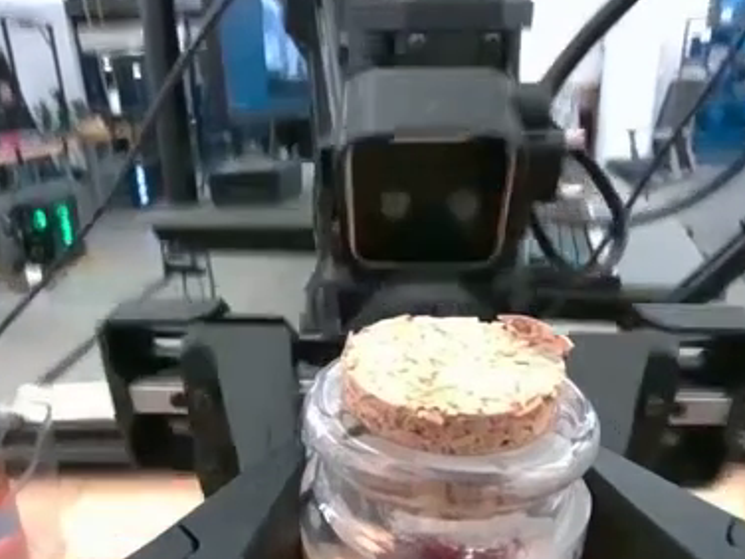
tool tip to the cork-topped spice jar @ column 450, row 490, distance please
3.6 centimeters from the fingertips.
